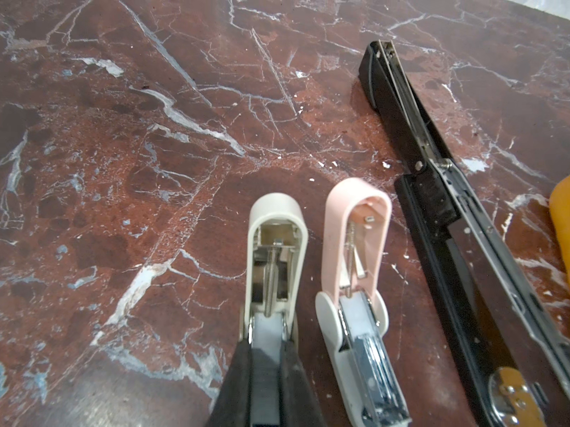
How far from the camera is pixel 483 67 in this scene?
0.299m

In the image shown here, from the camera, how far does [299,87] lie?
0.782 feet

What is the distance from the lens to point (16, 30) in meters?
0.223

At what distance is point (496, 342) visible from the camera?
0.136 metres

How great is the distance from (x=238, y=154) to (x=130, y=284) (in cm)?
11.2

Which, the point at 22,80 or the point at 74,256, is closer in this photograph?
the point at 74,256

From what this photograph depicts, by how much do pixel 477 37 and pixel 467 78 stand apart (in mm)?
98

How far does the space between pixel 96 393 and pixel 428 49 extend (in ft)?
1.367

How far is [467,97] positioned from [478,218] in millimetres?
174

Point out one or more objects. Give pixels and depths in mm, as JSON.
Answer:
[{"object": "white stapler", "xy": [276, 210], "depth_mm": 87}]

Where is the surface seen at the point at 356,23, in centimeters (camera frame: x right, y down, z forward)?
(8.7, -22.3, 31.3)

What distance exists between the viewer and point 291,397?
66 millimetres

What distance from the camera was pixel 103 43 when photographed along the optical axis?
0.231 metres

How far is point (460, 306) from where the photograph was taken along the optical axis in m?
0.147

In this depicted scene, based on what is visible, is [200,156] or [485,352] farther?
[200,156]

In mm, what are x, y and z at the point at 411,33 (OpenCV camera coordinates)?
(155, -210, 318)

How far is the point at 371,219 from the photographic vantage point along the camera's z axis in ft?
0.327

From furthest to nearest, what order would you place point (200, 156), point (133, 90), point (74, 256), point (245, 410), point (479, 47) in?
point (479, 47), point (133, 90), point (200, 156), point (74, 256), point (245, 410)
